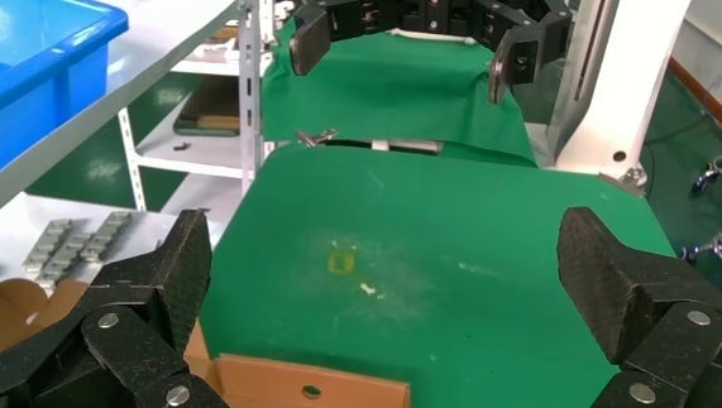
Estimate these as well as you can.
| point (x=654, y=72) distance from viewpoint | 1764 mm |
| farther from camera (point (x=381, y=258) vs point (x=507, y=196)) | Point (x=507, y=196) |
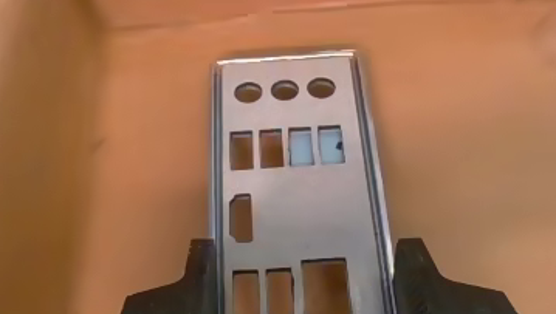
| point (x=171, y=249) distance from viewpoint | 211 mm |
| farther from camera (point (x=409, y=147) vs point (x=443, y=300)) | Point (x=409, y=147) |
